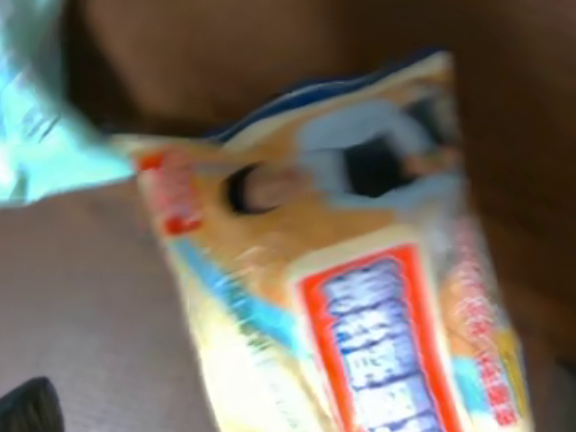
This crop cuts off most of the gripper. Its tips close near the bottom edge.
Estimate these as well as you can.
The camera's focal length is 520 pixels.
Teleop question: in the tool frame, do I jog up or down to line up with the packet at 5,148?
It's up in the gripper's frame.
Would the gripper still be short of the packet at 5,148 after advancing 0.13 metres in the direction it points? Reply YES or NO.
NO.
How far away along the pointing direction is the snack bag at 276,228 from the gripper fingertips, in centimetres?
7.2 centimetres or so.
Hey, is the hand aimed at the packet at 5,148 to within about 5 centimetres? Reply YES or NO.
NO.
